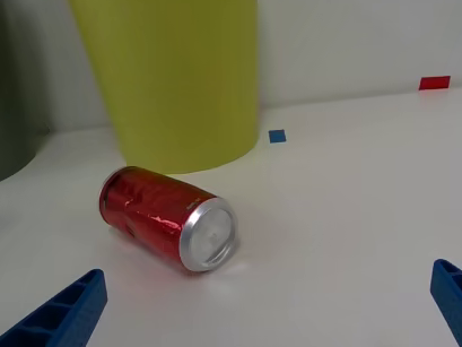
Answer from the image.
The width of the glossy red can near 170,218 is 5.5 cm.
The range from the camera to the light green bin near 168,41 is 38.9 cm.
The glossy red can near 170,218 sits 29.2 cm from the camera.
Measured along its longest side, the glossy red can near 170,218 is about 11.2 cm.
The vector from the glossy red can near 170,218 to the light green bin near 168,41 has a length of 17.2 cm.
